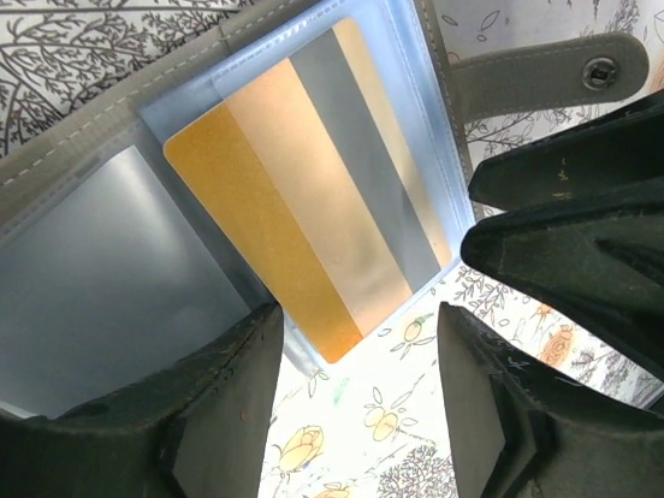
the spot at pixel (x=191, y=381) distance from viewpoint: 8.8 cm
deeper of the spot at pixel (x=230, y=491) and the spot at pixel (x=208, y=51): the spot at pixel (x=208, y=51)
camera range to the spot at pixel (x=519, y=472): 6.7 cm
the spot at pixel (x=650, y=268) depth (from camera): 11.6 cm
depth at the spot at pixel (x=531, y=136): 19.4 cm
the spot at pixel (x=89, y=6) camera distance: 10.6 cm
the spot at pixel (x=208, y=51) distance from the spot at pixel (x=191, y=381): 7.5 cm
